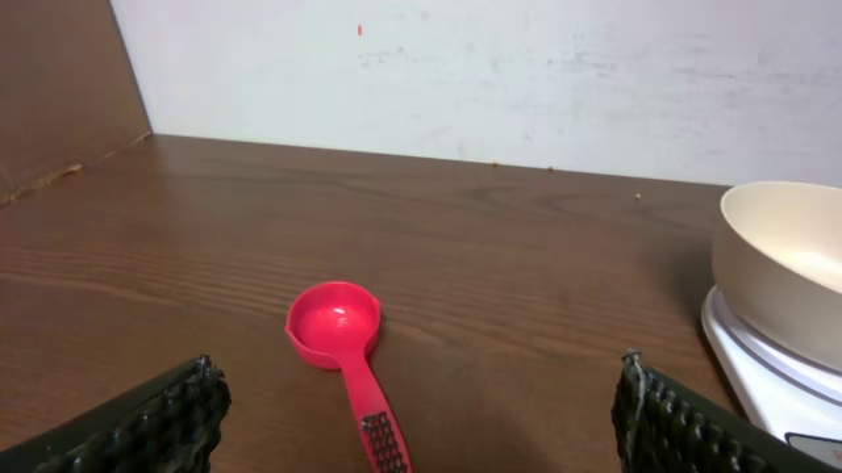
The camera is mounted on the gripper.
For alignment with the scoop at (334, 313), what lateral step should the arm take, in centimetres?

6.8 centimetres to the left.

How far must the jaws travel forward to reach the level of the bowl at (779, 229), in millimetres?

241 millimetres.

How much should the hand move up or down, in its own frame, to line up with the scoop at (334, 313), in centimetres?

12.2 centimetres down.

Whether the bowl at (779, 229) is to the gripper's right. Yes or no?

Yes.

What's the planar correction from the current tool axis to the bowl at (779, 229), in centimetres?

28.9 centimetres to the right, then 7.3 centimetres down.

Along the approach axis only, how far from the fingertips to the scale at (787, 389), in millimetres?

126 millimetres.

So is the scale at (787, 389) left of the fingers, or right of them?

Right.

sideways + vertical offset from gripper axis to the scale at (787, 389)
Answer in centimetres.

22.8 centimetres to the right, then 13.1 centimetres down.

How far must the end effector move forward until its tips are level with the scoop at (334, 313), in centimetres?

19.5 centimetres.

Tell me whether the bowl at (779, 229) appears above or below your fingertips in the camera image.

Above.

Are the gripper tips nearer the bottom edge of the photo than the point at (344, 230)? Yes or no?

Yes.

